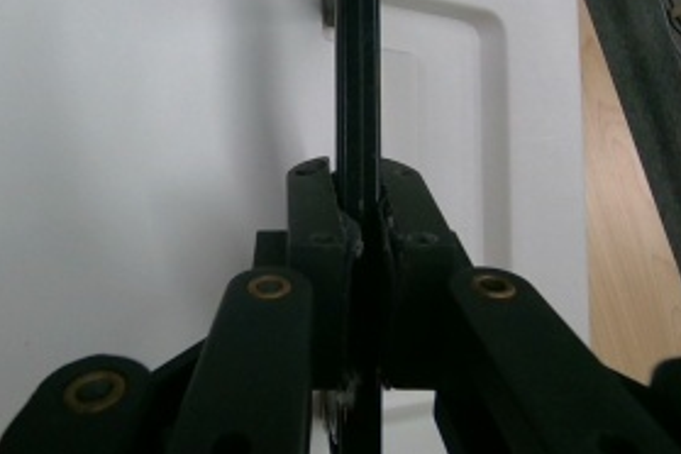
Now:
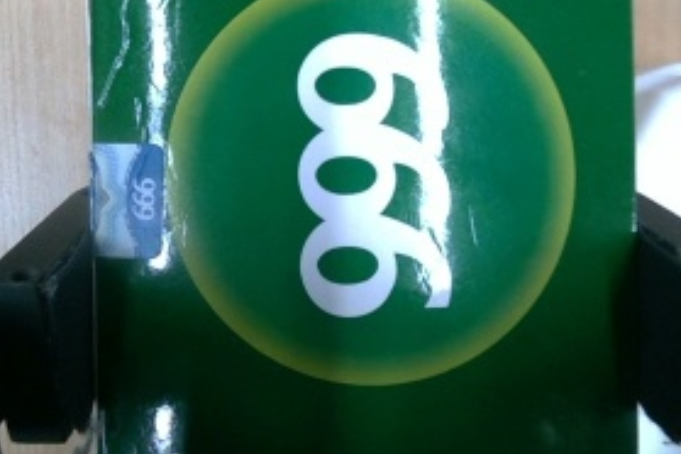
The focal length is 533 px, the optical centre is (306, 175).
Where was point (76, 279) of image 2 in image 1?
on the gripper
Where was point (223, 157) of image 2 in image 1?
out of view
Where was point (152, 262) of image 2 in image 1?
out of view
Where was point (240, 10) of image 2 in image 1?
out of view
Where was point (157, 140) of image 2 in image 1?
out of view
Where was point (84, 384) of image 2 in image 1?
on the gripper
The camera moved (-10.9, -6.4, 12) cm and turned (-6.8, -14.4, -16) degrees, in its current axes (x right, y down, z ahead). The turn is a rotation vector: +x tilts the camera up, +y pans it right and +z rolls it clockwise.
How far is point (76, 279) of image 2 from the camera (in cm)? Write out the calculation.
Same point in image 1: it moves with the camera, so can't triangulate
Depth by eye ≈ 7.2 cm
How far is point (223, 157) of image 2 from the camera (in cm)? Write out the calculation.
Same point in image 1: out of view, so can't triangulate
Depth by eye ≈ 7.7 cm
